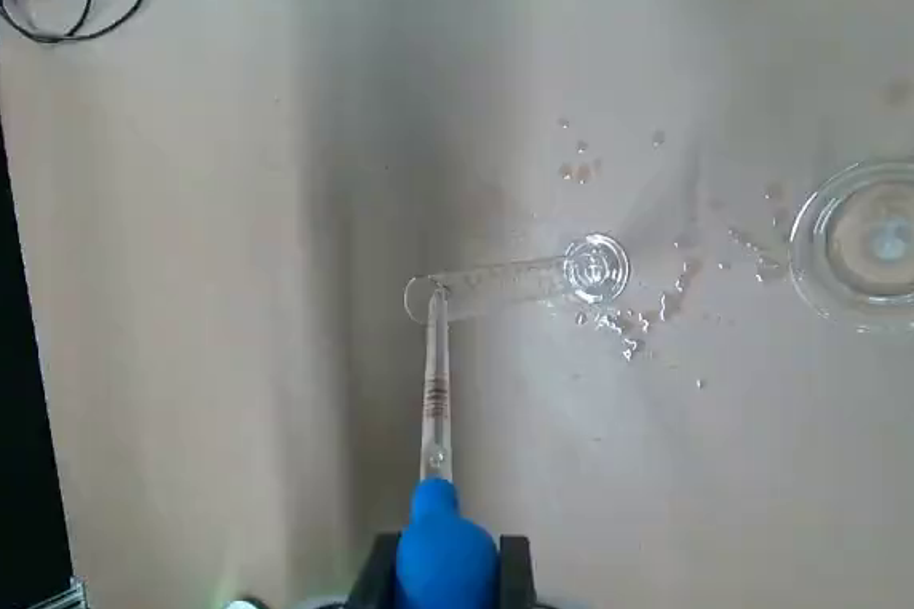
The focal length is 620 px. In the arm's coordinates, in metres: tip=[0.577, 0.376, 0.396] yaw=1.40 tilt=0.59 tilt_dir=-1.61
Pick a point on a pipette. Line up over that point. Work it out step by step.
Pipette: pixel (440, 488)
Spot straight below the gripper: (760, 335)
Offset right in the picture ≈ -0.009 m
Offset up in the picture ≈ 0.016 m (measured parallel to the ground, though from here the point appears below the landing spot)
Picture right, in the arm's axes = (cos(yaw), sin(yaw)) = (cos(1.40), sin(1.40)) = (0.170, 0.985)
Picture up, in the arm's axes = (-sin(yaw), cos(yaw)) = (-0.985, 0.170)
Move = offset right × picture right + offset up × picture up = -0.009 × (0.170, 0.985) + 0.016 × (-0.985, 0.170) = (-0.017, -0.006) m
New position = tip + move = (0.577, 0.376) + (-0.017, -0.006) = (0.560, 0.370) m
Distance to move = √((-0.017)² + (-0.006)²) = 0.018 m
Lined up before moving (within 0.02 m)? 0.018 < 0.02, so yes
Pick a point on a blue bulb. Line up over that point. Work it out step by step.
Blue bulb: pixel (443, 579)
Spot straight below the gripper: (760, 335)
Offset right in the picture ≈ 0.013 m (measured parallel to the ground, though from here the point appears left of the landing spot)
Offset up in the picture ≈ 0.010 m (measured parallel to the ground, though from here the point appears below the landing spot)
Picture right, in the arm's axes = (cos(yaw), sin(yaw)) = (cos(1.40), sin(1.40)) = (0.170, 0.985)
Picture up, in the arm's axes = (-sin(yaw), cos(yaw)) = (-0.985, 0.170)
Move = offset right × picture right + offset up × picture up = 0.013 × (0.170, 0.985) + 0.010 × (-0.985, 0.170) = (-0.008, 0.015) m
New position = tip + move = (0.577, 0.376) + (-0.008, 0.015) = (0.569, 0.391) m
Distance to move = √((-0.008)² + 0.015²) = 0.017 m
Lined up before moving (within 0.02 m)? 0.017 < 0.02, so yes
